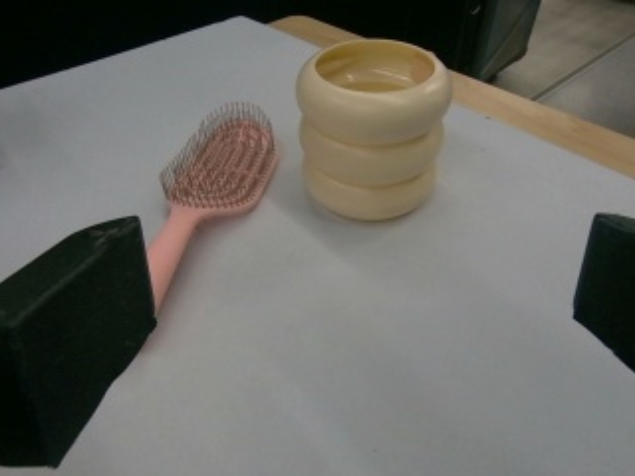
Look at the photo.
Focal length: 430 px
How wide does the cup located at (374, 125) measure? 3.8 inches
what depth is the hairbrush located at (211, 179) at 13.4 inches
